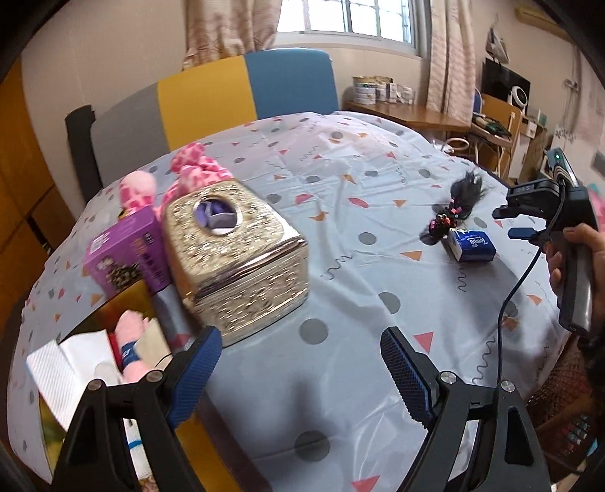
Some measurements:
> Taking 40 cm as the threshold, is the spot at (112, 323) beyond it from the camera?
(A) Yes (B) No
(B) No
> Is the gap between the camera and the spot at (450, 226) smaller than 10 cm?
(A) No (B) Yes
(A) No
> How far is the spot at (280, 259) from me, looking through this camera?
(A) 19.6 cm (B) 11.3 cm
(A) 19.6 cm
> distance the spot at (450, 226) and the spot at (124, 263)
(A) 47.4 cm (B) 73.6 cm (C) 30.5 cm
(A) 47.4 cm
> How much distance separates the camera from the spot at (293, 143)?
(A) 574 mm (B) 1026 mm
(A) 574 mm
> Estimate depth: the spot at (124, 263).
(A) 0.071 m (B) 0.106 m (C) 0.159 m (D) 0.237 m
(D) 0.237 m
